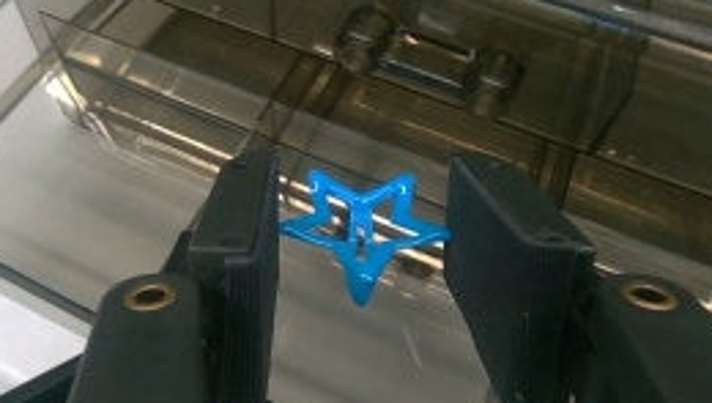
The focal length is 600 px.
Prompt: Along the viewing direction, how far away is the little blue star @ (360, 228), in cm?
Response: 8.9 centimeters

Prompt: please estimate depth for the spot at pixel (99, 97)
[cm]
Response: 20.1 centimeters

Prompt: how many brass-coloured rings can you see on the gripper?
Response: two rings

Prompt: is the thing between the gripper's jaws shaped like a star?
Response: yes, it's star-shaped.

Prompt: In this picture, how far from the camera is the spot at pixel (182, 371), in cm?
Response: 5.5 centimeters

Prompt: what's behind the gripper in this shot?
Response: there's a see-through, brownish plastic container that looks like a set of drawers.

